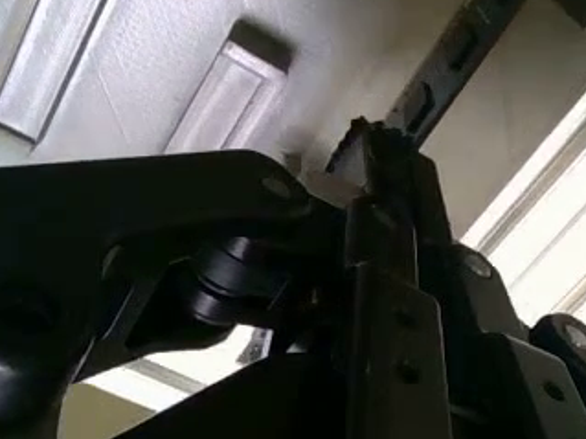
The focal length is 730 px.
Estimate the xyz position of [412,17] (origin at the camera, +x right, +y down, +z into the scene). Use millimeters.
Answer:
(31, -52, 183)

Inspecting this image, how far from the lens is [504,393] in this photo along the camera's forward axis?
0.087 meters

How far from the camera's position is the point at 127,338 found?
100 mm

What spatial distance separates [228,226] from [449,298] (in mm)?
37

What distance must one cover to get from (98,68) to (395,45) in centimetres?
7.8

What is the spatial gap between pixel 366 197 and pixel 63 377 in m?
0.068

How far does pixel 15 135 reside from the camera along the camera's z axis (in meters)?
0.196

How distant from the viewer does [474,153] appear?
0.662ft

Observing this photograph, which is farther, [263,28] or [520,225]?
[520,225]

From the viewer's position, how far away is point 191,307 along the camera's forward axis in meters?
0.106

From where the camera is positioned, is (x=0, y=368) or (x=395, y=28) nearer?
(x=0, y=368)

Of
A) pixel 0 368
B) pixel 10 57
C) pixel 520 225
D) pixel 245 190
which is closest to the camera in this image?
pixel 0 368

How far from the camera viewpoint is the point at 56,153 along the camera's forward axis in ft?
0.679

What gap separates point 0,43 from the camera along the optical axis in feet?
0.597

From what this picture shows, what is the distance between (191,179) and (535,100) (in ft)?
0.402

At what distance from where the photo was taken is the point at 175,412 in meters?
0.075

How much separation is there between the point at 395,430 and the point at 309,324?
0.127 feet

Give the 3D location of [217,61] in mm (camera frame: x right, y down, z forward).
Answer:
(-18, -39, 183)

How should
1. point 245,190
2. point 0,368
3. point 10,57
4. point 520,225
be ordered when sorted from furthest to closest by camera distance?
point 520,225 → point 10,57 → point 245,190 → point 0,368

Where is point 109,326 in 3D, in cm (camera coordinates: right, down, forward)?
(-2.3, 1.3, 9.5)

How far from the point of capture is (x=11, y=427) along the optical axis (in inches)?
2.80

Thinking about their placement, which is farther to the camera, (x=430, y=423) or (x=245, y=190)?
(x=245, y=190)

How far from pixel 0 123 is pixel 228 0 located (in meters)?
0.068
